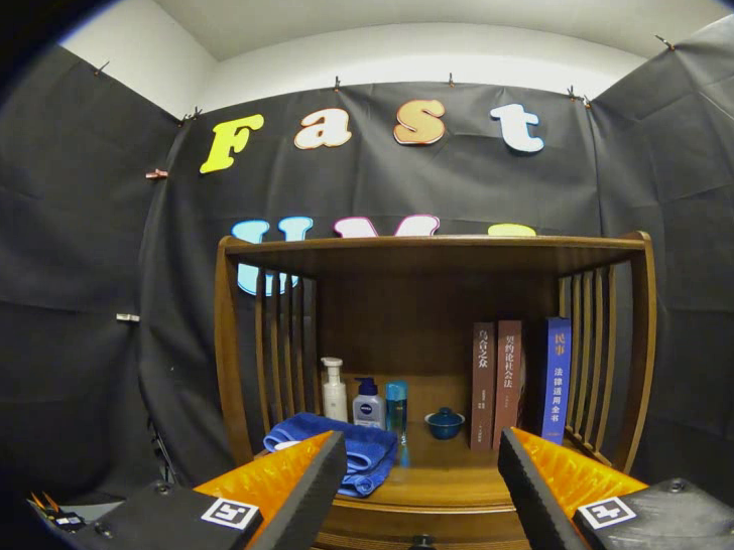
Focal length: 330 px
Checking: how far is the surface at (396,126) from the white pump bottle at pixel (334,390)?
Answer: 39.7 inches
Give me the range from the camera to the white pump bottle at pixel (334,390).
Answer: 24.8 inches
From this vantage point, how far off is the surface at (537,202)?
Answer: 38.5 inches
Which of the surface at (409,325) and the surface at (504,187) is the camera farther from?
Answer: the surface at (504,187)
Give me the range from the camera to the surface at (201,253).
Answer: 47.5 inches
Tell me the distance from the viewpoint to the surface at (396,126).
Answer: 42.8 inches
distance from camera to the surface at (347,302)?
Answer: 29.8 inches
